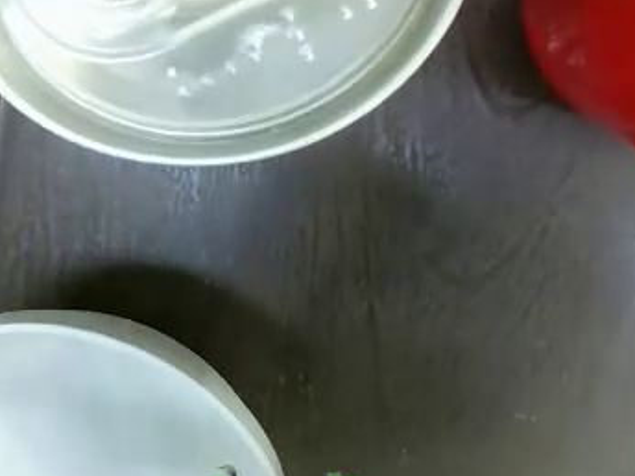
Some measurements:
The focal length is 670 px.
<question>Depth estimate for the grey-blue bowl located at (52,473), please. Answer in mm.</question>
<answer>~166 millimeters</answer>
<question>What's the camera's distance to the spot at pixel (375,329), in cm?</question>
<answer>~19.2 centimeters</answer>
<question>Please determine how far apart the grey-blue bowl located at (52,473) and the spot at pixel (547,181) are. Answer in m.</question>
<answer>~0.161 meters</answer>
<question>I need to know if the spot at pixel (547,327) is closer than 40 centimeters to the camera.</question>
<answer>Yes</answer>
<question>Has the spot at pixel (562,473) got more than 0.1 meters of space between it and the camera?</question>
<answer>Yes</answer>
